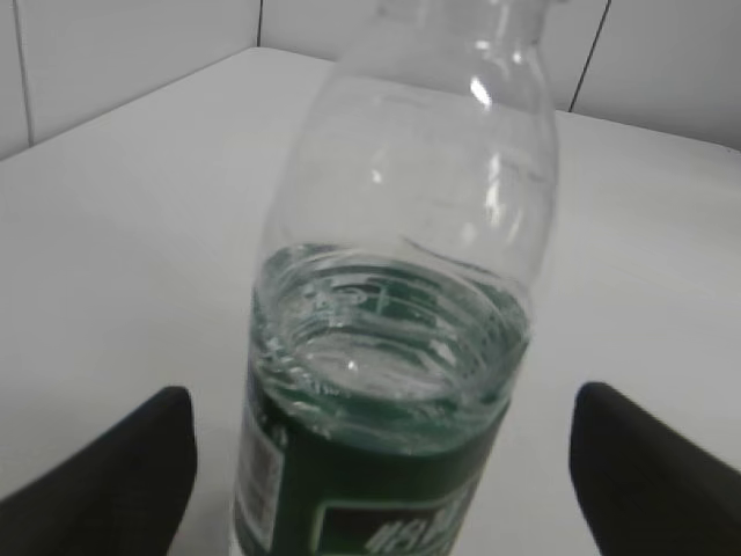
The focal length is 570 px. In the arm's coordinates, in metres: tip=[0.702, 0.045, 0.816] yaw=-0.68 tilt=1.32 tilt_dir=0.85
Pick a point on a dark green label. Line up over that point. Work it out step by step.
Dark green label: at (382, 498)
Going straight down, the gripper lands at: (383, 427)
Offset right in the picture ≈ 0.000 m
Offset up in the picture ≈ -0.016 m
Picture right, in the arm's axes = (cos(yaw), sin(yaw)) = (cos(-0.68), sin(-0.68)) = (0.778, -0.629)
Picture up, in the arm's axes = (-sin(yaw), cos(yaw)) = (0.629, 0.778)
Move = offset right × picture right + offset up × picture up = 0.000 × (0.778, -0.629) + (-0.016) × (0.629, 0.778) = (-0.010, -0.012) m
New position = tip + move = (0.702, 0.045) + (-0.010, -0.012) = (0.692, 0.033) m
Distance to move = √((-0.010)² + (-0.012)²) = 0.016 m
Lined up before the move (within 0.02 m)? 0.016 < 0.02, so yes
